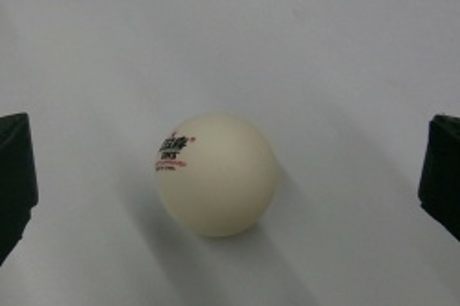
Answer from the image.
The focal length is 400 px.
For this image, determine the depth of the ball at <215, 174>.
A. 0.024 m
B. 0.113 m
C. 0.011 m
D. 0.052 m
B
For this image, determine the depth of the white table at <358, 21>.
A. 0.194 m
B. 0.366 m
A
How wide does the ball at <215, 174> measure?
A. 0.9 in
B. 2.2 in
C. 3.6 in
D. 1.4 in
D
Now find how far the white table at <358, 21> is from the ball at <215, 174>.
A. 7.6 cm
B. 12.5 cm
B
